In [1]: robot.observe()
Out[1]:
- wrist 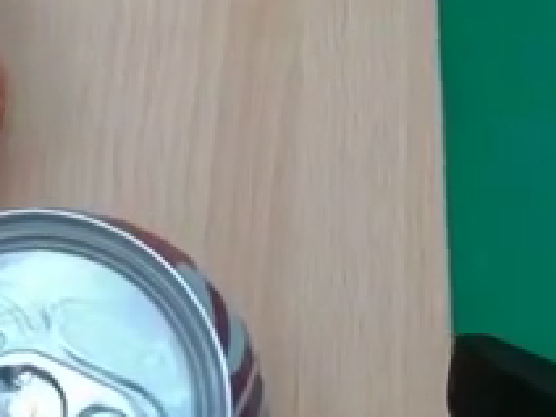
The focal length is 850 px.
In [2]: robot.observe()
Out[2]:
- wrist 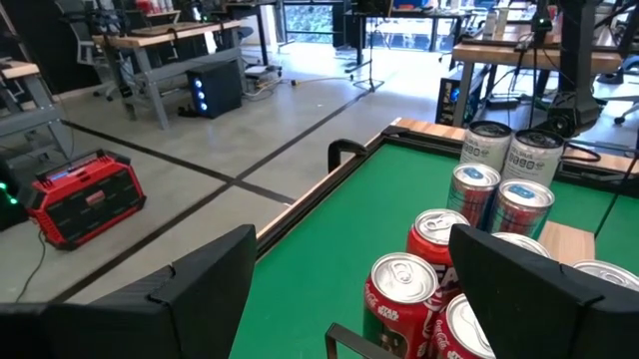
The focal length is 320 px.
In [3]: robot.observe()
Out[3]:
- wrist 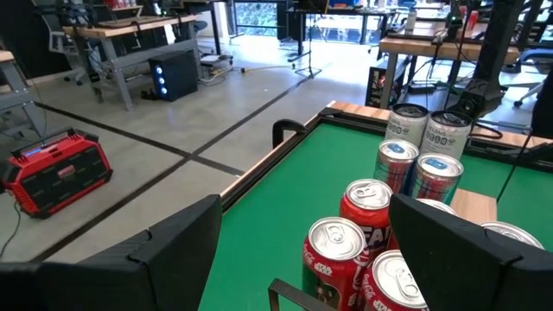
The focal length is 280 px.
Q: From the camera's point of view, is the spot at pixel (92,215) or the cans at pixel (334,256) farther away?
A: The spot at pixel (92,215).
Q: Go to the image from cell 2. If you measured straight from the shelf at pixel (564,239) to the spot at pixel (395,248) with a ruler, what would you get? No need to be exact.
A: Around 0.24 meters.
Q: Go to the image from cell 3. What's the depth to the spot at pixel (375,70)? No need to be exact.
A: Around 2.54 meters.
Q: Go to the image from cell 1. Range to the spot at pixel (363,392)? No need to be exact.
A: Around 0.24 meters.
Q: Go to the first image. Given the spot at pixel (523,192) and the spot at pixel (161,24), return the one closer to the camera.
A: The spot at pixel (161,24).
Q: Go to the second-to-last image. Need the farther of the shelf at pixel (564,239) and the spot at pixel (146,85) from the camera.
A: The spot at pixel (146,85).
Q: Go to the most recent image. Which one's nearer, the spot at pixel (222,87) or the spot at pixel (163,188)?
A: The spot at pixel (163,188).
